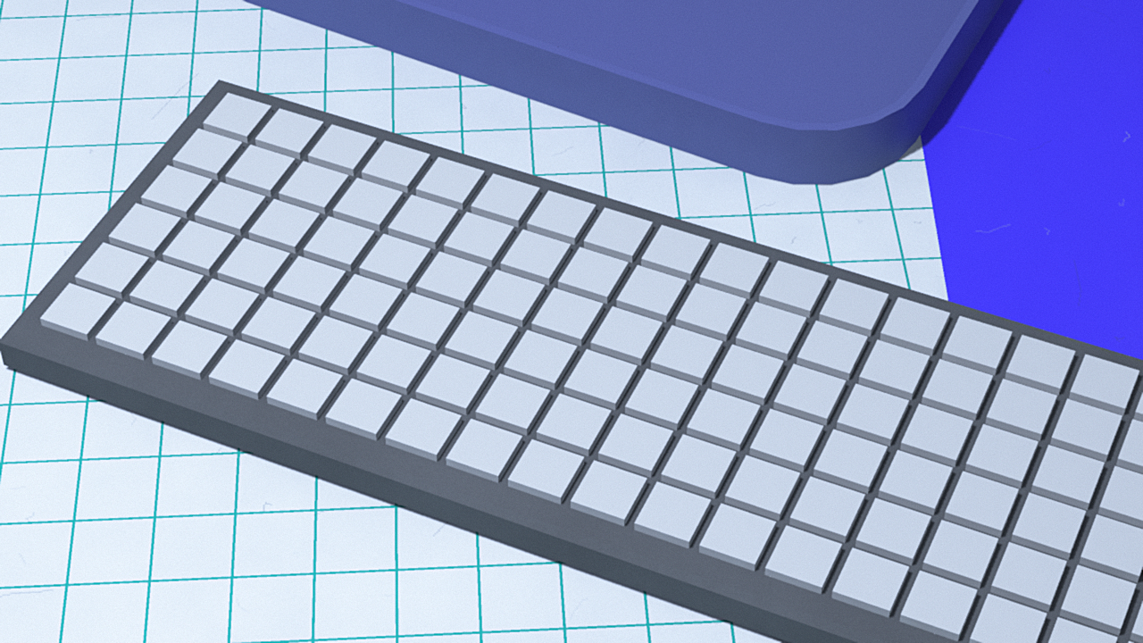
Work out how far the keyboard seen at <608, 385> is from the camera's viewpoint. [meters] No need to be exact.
0.68 m.

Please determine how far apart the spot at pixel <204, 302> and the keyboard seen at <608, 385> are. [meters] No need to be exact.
0.12 m.

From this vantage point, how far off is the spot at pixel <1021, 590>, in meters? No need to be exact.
0.63 m.

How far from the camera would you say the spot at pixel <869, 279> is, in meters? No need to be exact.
0.72 m.

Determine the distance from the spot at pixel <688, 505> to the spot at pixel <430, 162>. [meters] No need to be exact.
0.16 m.

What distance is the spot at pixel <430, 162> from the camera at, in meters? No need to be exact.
0.75 m.

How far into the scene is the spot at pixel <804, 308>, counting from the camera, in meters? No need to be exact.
0.70 m.

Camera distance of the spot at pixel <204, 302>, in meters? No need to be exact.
0.71 m.

